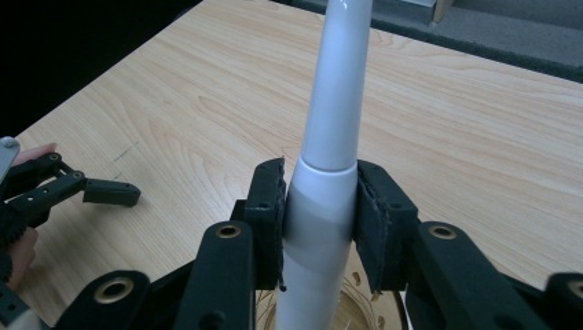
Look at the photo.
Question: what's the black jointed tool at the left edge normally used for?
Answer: It looks like a gripper, which is normally used for grasping and picking up objects.

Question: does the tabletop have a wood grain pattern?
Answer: Yes, the tabletop shows a light wood grain.

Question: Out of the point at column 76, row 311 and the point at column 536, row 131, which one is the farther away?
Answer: the point at column 536, row 131

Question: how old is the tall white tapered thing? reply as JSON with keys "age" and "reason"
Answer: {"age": null, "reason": "can't tell its age from a photo"}

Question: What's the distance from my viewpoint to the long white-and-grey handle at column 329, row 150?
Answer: 0.082 m

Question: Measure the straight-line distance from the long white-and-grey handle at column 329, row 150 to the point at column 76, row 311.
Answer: 0.064 m

